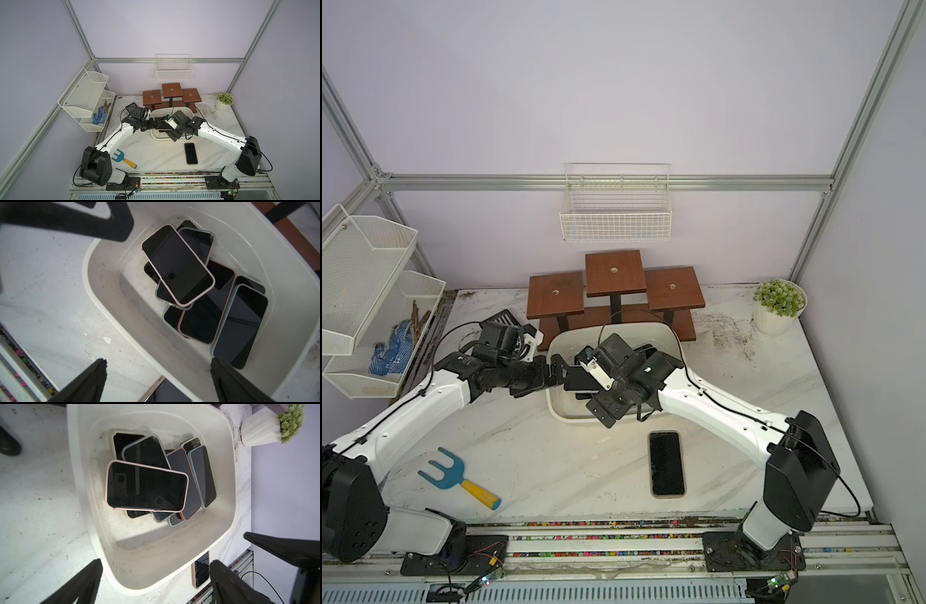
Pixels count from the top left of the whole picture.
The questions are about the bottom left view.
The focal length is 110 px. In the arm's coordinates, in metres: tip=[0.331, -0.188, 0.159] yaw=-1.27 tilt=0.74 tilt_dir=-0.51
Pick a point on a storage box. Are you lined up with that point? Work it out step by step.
Storage box: pixel (138, 545)
Where the gripper would land if lowered straight down: (116, 532)
Offset right in the picture: about 0.045 m
Offset up in the picture: about -0.033 m
Picture right, in the arm's axes = (cos(yaw), sin(yaw)) = (cos(-1.27), sin(-1.27)) = (0.296, -0.955)
Picture up, in the arm's axes = (-sin(yaw), cos(yaw)) = (0.955, 0.296)
Move = offset right * picture right + offset up * picture up = 0.045 * (0.296, -0.955) + (-0.033) * (0.955, 0.296) = (-0.018, -0.053) m
Goal = tip + move = (0.331, -0.188) + (-0.018, -0.053) = (0.313, -0.241) m
Length of the move = sqrt((-0.018)^2 + (-0.053)^2) = 0.056 m
Lined up (within 0.02 m)? 0.056 >= 0.02, so no
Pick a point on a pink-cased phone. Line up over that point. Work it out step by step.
Pink-cased phone: pixel (146, 485)
Where the gripper would land if lowered straight down: (116, 532)
Offset right in the picture: about 0.043 m
Offset up in the picture: about 0.081 m
Picture right, in the arm's axes = (cos(yaw), sin(yaw)) = (cos(-1.27), sin(-1.27)) = (0.296, -0.955)
Picture up, in the arm's axes = (-sin(yaw), cos(yaw)) = (0.955, 0.296)
Move = offset right * picture right + offset up * picture up = 0.043 * (0.296, -0.955) + 0.081 * (0.955, 0.296) = (0.090, -0.017) m
Goal = tip + move = (0.331, -0.188) + (0.090, -0.017) = (0.421, -0.205) m
Length of the move = sqrt(0.090^2 + (-0.017)^2) = 0.092 m
Lined up to begin with (within 0.02 m)? 0.092 >= 0.02, so no
